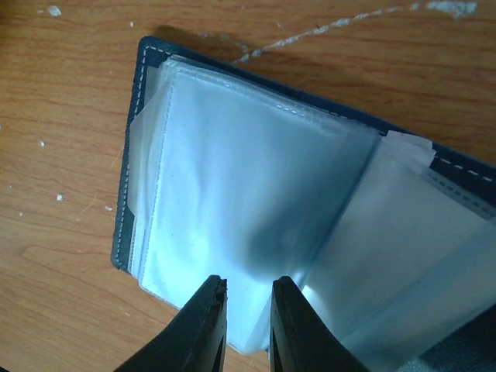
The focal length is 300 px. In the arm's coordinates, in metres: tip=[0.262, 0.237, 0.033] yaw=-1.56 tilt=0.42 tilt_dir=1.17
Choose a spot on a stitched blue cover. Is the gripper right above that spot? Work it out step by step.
Stitched blue cover: at (469, 350)
Where the gripper would land: (260, 275)
Error right in the picture ≈ 0.063 m
Error up in the picture ≈ -0.014 m
Picture right, in the arm's axes = (cos(yaw), sin(yaw)) = (cos(-1.56), sin(-1.56)) = (0.011, -1.000)
Picture up, in the arm's axes = (-sin(yaw), cos(yaw)) = (1.000, 0.011)
Move = error right · picture right + error up · picture up = 0.063 · (0.011, -1.000) + (-0.014) · (1.000, 0.011) = (-0.013, -0.063) m
Goal = tip + move = (0.262, 0.237) + (-0.013, -0.063) = (0.249, 0.174) m
Distance to move = √((-0.013)² + (-0.063)²) = 0.064 m
Lined up (within 0.02 m)? 0.064 ≥ 0.02, so no
